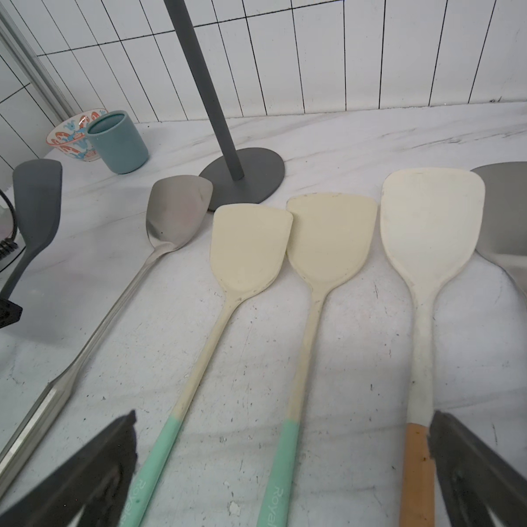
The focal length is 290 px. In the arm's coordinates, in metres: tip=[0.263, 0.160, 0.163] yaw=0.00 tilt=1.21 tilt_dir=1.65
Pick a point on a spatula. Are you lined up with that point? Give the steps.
Spatula: pixel (432, 200)
Spot straight below the gripper: (326, 493)
Gap right in the image ≈ 0.129 m
Gap up in the image ≈ 0.211 m
Image right, in the arm's axes = (cos(yaw), sin(yaw)) = (cos(0.00), sin(0.00)) = (1.000, 0.000)
Image up, in the arm's axes = (-sin(yaw), cos(yaw)) = (0.000, 1.000)
Move = gap right × image right + gap up × image up = 0.129 × (1.000, 0.000) + 0.211 × (0.000, 1.000) = (0.129, 0.211) m
Goal = tip + move = (0.263, 0.160) + (0.129, 0.211) = (0.392, 0.371) m
Length of the move = √(0.129² + 0.211²) = 0.247 m
Lined up (within 0.02 m)? 0.247 ≥ 0.02, so no
